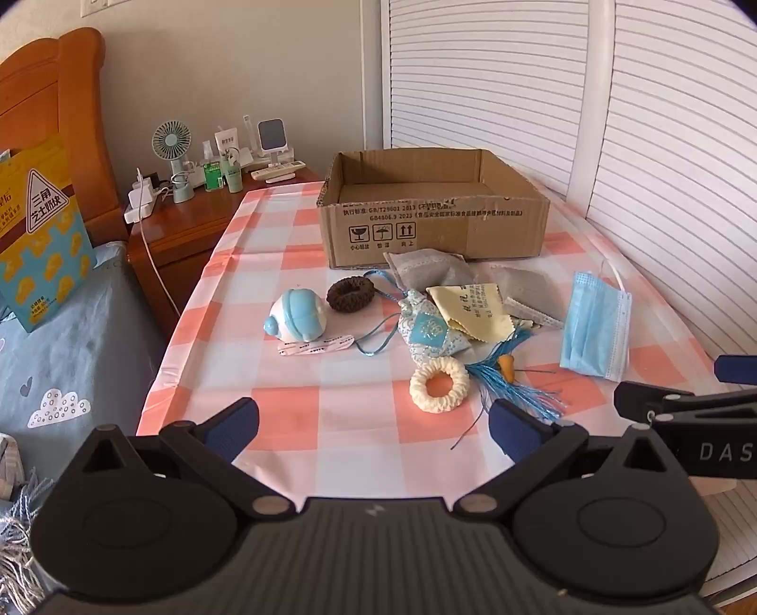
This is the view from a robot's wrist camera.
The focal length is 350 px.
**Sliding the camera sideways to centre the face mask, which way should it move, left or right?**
Right.

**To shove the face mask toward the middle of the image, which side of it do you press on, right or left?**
Right.

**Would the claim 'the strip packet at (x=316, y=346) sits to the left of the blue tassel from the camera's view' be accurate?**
Yes.

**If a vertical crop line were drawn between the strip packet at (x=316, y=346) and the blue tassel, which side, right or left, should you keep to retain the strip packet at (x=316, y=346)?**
Left.

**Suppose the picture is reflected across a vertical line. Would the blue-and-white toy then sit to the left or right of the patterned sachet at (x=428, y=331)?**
Right.

